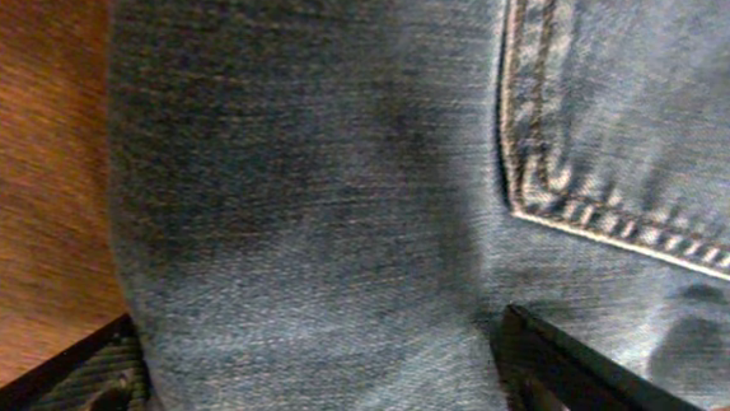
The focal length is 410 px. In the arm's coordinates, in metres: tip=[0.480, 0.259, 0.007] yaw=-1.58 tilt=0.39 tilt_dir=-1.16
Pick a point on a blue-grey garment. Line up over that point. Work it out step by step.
Blue-grey garment: pixel (421, 131)
Going straight down, the gripper lands at: (324, 328)
Error right in the picture ≈ 0.019 m
Error up in the picture ≈ 0.046 m
Picture right, in the arm's axes = (cos(yaw), sin(yaw)) = (cos(-1.58), sin(-1.58)) = (-0.009, -1.000)
Picture up, in the arm's axes = (-sin(yaw), cos(yaw)) = (1.000, -0.009)
Move = error right * picture right + error up * picture up = 0.019 * (-0.009, -1.000) + 0.046 * (1.000, -0.009) = (0.046, -0.019) m
Goal = tip + move = (0.480, 0.259) + (0.046, -0.019) = (0.526, 0.240) m
Distance to move = sqrt(0.046^2 + (-0.019)^2) = 0.050 m
Lined up before the move (within 0.02 m)? 0.050 >= 0.02, so no
